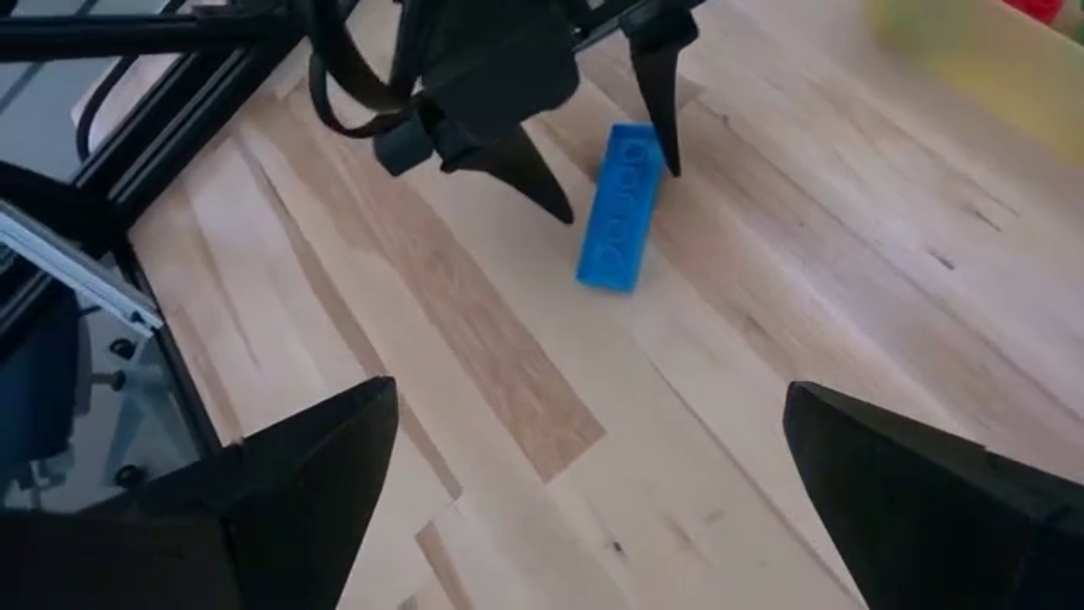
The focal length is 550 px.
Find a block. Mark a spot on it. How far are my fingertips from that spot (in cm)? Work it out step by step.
Where the fingertips would meet: at (599, 402), depth ≈ 10.9 cm
Block: at (617, 207), depth ≈ 31.0 cm
Ahead = object depth - fingertip depth = 31.0 - 10.9 = 20.1 cm
Right of the fingertips ≈ 3.0 cm
Down from the fingertips ≈ -7.5 cm
Distance = √(ahead² + right² + down²) = √(20.1² + 3.0² + (-7.5)²) = 21.7 cm
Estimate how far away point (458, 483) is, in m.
0.327
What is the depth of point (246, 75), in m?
0.449
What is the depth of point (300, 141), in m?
0.431
